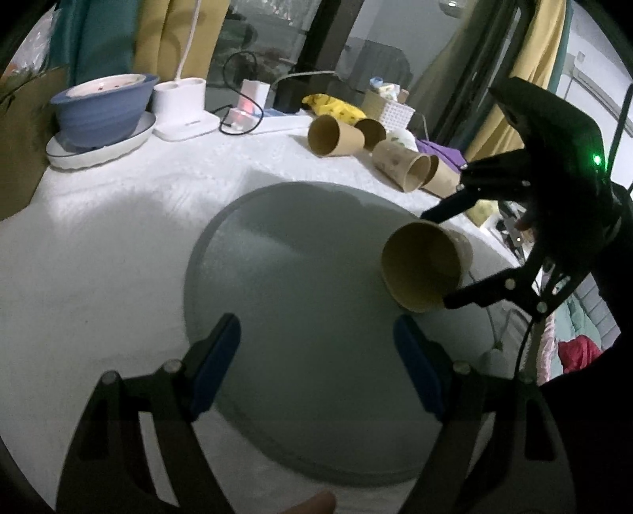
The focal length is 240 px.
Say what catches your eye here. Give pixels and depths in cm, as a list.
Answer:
- charger [245, 111]: 34.5 cm
- plate [118, 151]: 19.6 cm

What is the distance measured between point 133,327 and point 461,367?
16.7 centimetres

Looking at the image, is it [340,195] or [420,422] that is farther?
[340,195]

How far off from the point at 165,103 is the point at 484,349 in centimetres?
50.4

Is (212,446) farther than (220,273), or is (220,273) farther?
(220,273)

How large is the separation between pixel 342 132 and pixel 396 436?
1.189ft

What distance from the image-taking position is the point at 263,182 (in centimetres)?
25.9

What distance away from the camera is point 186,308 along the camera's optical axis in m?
0.133

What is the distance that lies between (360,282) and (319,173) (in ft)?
0.603

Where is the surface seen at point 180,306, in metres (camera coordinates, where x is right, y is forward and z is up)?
(-0.084, 0.134, -0.031)

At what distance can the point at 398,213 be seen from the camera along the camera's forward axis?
0.996ft

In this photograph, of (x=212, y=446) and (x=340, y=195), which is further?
(x=340, y=195)

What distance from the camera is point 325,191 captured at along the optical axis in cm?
28.2

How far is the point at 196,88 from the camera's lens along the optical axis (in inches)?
10.69

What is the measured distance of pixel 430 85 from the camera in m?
0.765

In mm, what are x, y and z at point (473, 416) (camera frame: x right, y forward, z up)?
(45, 46, -45)

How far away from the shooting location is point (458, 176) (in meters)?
0.379

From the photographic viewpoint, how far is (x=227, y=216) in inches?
7.87
